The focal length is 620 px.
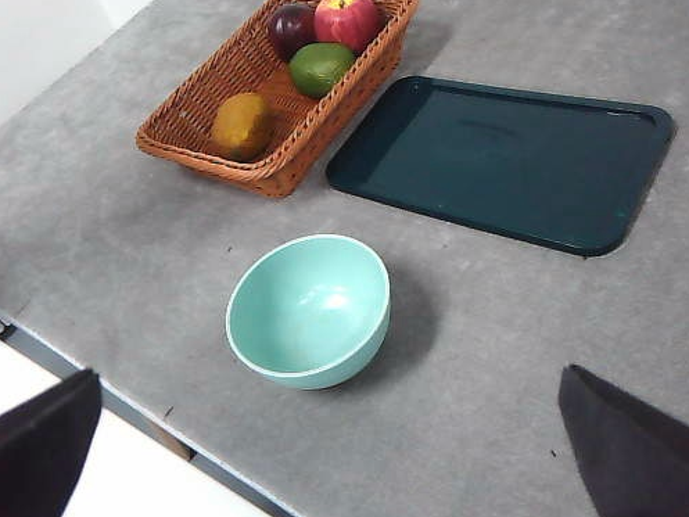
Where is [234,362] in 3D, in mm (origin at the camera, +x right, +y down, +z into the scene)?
(-86, 81, 490)

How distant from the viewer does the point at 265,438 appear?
0.44 m

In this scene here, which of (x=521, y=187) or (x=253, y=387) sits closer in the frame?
(x=253, y=387)

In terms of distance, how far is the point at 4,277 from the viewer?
62.8 cm

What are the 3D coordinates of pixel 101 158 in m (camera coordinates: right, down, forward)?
(-0.283, -0.117, 0.721)

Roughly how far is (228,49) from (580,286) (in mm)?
450

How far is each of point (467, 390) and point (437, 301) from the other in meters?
0.08

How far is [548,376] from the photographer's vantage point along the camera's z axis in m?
0.41

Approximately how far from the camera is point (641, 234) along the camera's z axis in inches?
18.14

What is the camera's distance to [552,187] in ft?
1.66

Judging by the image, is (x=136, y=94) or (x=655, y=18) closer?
(x=655, y=18)

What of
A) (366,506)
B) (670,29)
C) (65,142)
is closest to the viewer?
(366,506)

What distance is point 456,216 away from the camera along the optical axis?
513 millimetres

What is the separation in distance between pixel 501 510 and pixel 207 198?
0.40m

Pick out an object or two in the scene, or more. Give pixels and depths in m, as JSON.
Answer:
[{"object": "flat dark tray", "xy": [501, 158], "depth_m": 0.541}, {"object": "yellowish fruit", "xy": [240, 122], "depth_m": 0.597}, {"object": "matte grey desk", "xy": [650, 323], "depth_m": 0.416}]

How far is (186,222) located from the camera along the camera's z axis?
1.994 ft

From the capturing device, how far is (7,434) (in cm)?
9.4

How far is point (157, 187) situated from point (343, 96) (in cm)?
22.4
